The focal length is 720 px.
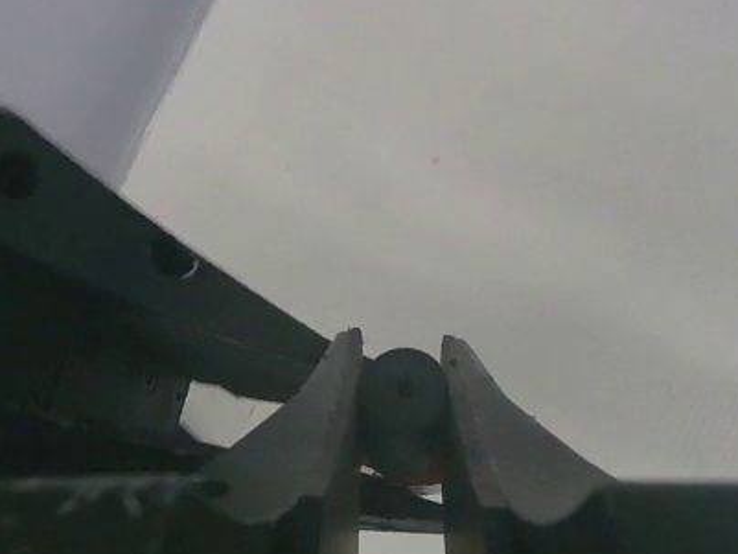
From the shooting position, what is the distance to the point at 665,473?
0.382 meters

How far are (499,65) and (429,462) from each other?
41.1cm

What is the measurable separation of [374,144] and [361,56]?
7.7 centimetres

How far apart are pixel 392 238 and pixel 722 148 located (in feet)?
0.719

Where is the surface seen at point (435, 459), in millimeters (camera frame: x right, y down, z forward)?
(11, 31, 121)

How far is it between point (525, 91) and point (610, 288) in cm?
14.5

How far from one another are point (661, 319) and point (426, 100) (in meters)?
0.226

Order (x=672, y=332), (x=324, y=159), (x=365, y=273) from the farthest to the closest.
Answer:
(x=324, y=159) > (x=365, y=273) > (x=672, y=332)

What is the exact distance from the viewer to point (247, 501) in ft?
0.232

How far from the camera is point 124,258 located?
0.133 meters

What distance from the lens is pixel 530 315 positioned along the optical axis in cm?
43.9

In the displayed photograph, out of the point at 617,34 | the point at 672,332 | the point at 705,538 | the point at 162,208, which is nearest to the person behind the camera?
the point at 705,538

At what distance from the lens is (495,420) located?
0.319 ft

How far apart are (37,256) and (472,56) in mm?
425

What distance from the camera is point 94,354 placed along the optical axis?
0.495 feet

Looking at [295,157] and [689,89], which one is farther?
[295,157]

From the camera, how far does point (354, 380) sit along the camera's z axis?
0.118 metres

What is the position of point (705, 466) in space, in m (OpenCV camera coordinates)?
(0.180, 0.101, 0.372)

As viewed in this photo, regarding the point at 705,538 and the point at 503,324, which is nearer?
the point at 705,538

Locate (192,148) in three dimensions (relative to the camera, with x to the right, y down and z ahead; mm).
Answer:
(-153, -113, 635)

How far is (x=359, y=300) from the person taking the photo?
509 mm

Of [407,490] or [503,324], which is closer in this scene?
[407,490]

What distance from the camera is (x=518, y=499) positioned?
69 mm
